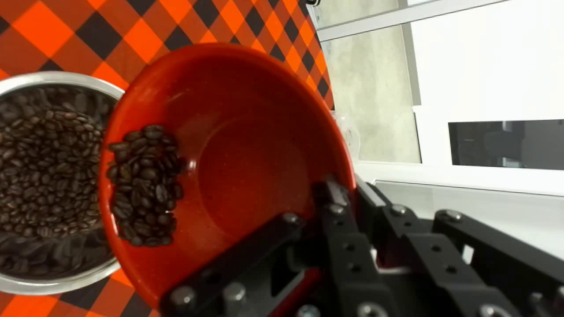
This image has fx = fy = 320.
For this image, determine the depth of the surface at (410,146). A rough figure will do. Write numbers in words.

Three hundred forty-two centimetres.

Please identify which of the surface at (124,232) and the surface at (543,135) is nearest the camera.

The surface at (124,232).

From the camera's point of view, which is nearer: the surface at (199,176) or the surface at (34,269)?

The surface at (199,176).

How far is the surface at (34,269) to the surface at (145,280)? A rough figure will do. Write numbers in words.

Nineteen centimetres.

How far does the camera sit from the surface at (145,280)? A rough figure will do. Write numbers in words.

Nineteen centimetres.

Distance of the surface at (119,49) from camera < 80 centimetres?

Yep.

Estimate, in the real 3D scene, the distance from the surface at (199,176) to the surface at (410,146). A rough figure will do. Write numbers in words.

Three hundred fifty-one centimetres.

